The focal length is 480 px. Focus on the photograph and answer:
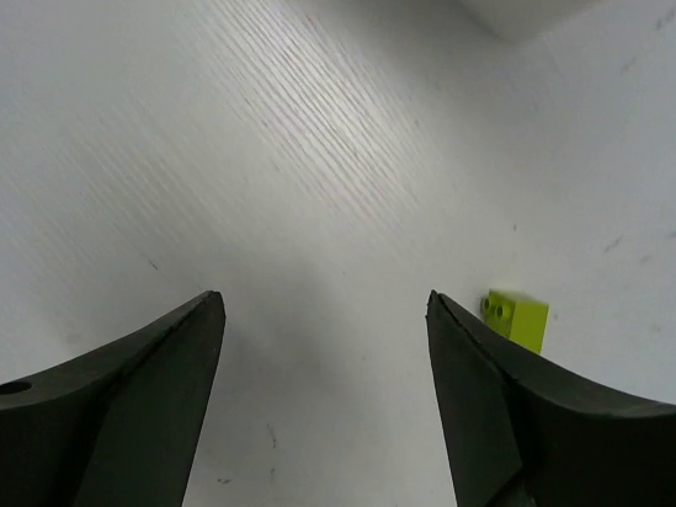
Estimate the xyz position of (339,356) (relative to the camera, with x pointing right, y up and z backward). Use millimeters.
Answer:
(1, -57, -270)

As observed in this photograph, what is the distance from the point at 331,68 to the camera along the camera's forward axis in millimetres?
248

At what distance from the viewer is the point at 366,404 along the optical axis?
0.906ft

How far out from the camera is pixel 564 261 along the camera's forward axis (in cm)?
28.1

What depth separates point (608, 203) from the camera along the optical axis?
0.280m

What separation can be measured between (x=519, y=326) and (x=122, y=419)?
21.2 cm

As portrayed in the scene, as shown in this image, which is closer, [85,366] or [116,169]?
[85,366]

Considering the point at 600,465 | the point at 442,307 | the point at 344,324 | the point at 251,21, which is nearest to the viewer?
the point at 600,465

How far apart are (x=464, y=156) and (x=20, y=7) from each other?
0.758ft

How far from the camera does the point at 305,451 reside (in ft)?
0.902

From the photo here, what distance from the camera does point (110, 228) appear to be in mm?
245

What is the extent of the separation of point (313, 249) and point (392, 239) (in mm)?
44

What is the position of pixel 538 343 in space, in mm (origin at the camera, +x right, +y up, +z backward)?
(106, -48, -252)

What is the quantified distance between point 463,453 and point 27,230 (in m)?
0.232

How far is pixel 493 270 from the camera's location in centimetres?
27.5

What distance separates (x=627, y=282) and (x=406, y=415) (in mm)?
156

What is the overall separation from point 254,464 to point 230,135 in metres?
0.181

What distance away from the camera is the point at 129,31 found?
0.233 m

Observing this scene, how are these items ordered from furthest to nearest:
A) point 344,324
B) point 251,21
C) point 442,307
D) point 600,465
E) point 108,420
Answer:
point 344,324 → point 251,21 → point 442,307 → point 108,420 → point 600,465

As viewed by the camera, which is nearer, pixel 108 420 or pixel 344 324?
pixel 108 420

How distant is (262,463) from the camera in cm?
27.3

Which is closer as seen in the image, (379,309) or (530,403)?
(530,403)

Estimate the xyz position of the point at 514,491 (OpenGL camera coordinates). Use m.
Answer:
(0.028, -0.038, -0.076)
